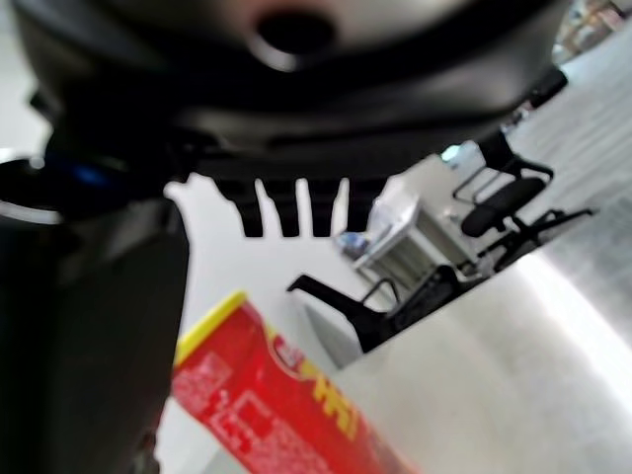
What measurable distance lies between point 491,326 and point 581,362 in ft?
0.355

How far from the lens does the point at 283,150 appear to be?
62mm

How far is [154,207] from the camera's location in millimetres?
63

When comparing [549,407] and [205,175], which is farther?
[549,407]

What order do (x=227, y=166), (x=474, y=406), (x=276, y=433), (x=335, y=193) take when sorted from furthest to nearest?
(x=474, y=406)
(x=276, y=433)
(x=335, y=193)
(x=227, y=166)

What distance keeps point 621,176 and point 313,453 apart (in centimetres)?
214.2

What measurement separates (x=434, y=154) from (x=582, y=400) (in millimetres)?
202

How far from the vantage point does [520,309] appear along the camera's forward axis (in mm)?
281

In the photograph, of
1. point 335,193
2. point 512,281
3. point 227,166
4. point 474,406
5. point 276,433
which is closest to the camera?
point 227,166

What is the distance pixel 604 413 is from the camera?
15.7 cm

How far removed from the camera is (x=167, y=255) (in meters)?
0.067

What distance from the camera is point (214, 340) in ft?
0.498

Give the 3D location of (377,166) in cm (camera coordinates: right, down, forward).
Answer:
(1.5, -1.9, 7.0)

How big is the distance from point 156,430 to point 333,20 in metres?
0.103

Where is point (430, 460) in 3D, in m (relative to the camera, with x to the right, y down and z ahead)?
(0.091, 0.169, 0.236)

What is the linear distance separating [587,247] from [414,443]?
0.760 ft

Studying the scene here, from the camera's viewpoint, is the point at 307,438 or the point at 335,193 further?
the point at 307,438

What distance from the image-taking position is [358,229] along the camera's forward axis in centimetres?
12.0

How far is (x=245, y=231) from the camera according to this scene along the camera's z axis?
0.124 meters

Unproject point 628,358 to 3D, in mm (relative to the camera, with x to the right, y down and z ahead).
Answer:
(180, 64, 168)

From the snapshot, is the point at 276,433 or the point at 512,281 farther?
the point at 512,281

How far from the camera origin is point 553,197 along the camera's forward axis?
71.75 inches

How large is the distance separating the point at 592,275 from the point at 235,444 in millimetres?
285
